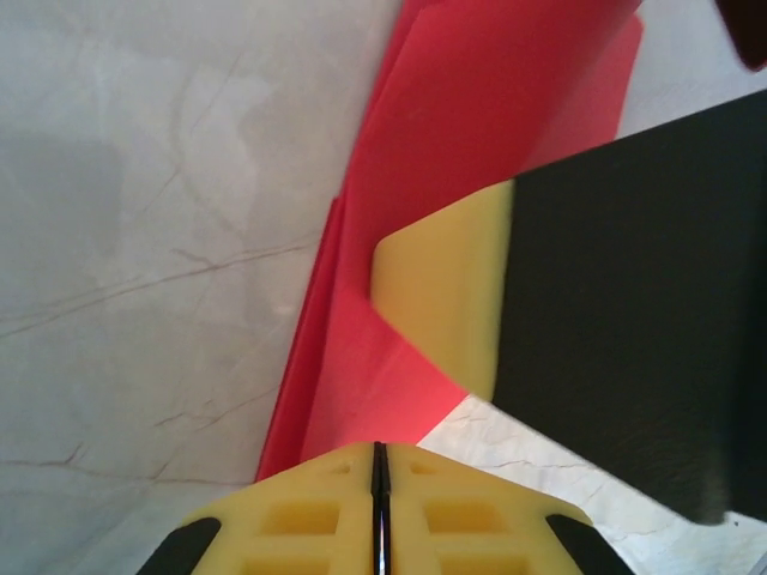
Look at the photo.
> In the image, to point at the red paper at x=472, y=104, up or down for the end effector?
up
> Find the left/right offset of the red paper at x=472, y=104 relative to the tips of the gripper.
right by 0.022m
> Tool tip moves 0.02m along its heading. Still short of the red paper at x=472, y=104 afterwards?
yes
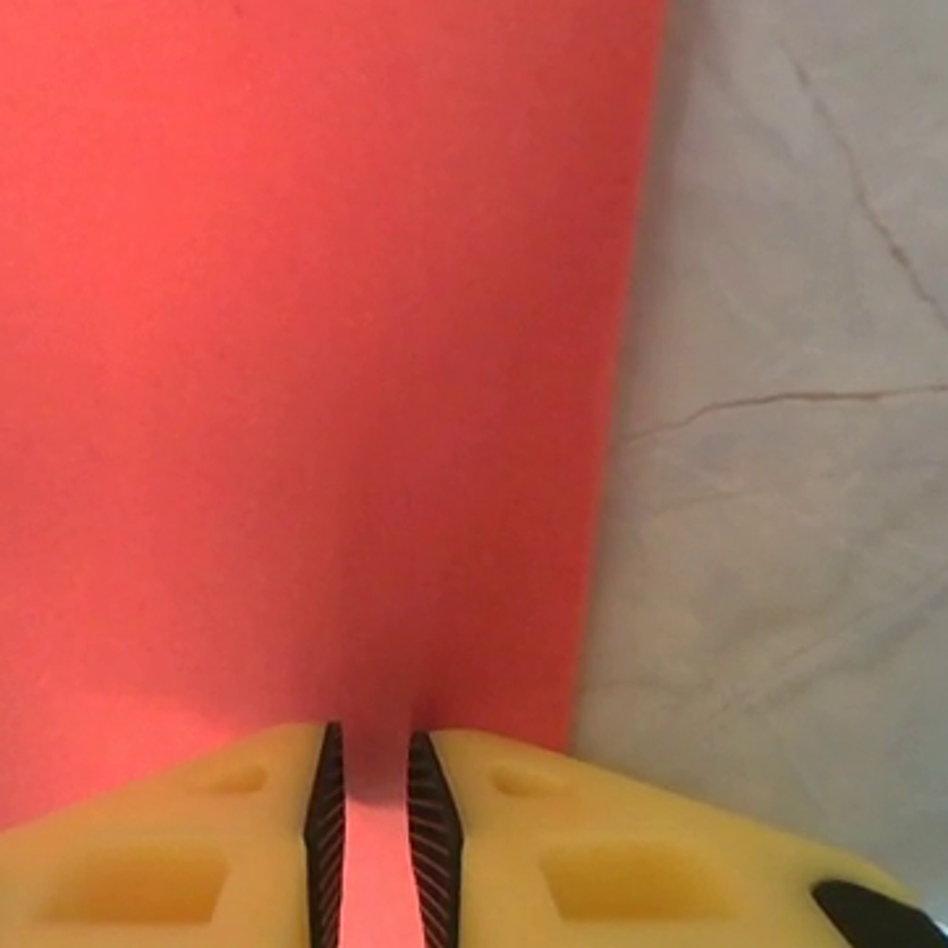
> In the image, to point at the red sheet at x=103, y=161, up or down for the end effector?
up
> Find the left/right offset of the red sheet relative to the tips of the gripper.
left by 0.021m
